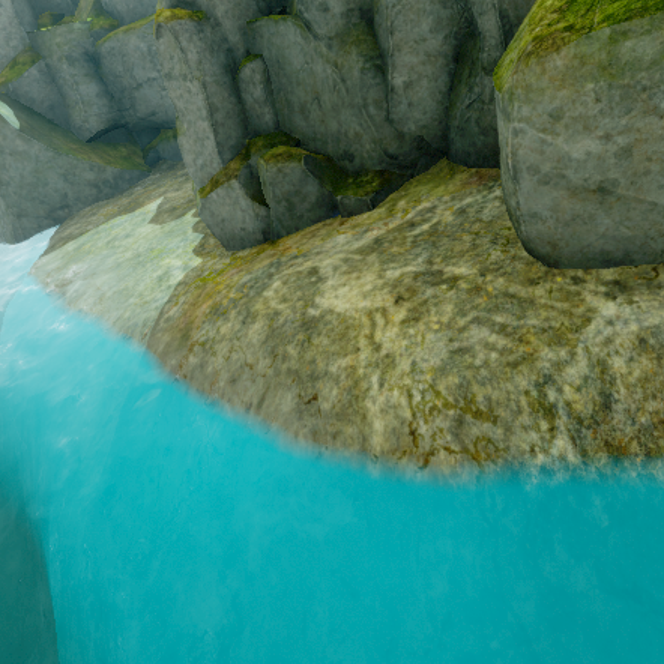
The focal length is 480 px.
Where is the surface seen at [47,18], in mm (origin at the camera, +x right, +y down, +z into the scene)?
(-13935, -15404, 24165)

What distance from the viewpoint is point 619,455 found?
482cm

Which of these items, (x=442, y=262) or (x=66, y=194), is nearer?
(x=442, y=262)

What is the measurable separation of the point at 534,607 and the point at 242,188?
9.14 metres

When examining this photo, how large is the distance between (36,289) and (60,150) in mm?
9417

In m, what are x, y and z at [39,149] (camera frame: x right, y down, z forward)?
(-12.83, -8.05, 21.72)

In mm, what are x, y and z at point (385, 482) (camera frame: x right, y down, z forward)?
(653, 1813, 5762)

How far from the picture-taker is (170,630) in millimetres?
7030

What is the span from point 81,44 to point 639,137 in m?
25.7

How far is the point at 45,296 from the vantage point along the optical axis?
15.2m

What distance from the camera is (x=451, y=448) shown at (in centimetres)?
541

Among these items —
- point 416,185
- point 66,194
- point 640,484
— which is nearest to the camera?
point 640,484

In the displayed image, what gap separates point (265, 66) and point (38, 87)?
18566 millimetres

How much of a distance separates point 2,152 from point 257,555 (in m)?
22.2

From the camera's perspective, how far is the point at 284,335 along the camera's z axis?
7.33 metres

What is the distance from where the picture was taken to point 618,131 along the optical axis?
4.53 m

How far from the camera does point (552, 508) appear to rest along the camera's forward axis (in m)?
5.05

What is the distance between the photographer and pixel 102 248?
16403 millimetres

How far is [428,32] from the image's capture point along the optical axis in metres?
7.73

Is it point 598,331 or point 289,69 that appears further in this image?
point 289,69

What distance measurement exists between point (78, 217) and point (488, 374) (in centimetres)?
2180

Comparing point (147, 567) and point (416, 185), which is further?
point (416, 185)

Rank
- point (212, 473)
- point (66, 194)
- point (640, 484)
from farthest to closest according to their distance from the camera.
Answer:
point (66, 194) → point (212, 473) → point (640, 484)
